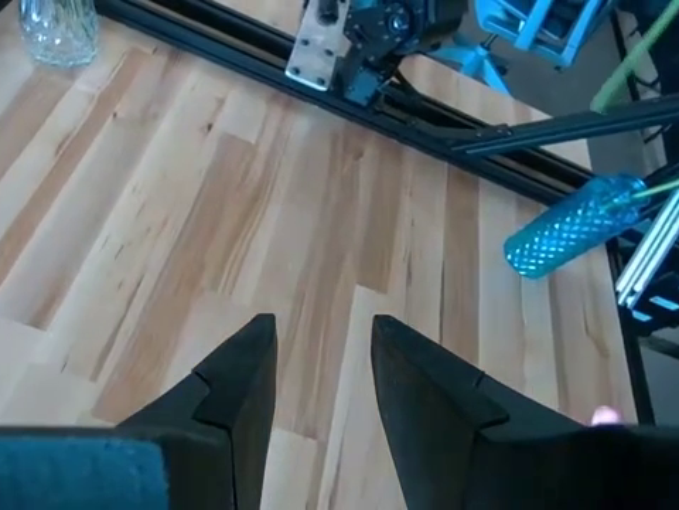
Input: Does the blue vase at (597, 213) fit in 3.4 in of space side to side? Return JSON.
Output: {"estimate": true}
